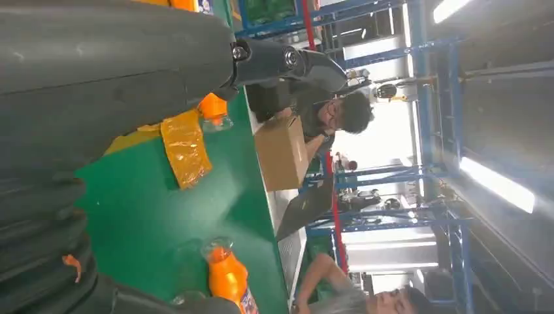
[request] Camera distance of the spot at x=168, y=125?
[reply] 18.6 inches
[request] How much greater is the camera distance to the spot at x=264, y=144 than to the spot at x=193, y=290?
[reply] 17.1 inches
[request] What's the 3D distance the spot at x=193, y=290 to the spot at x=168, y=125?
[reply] 11.3 inches
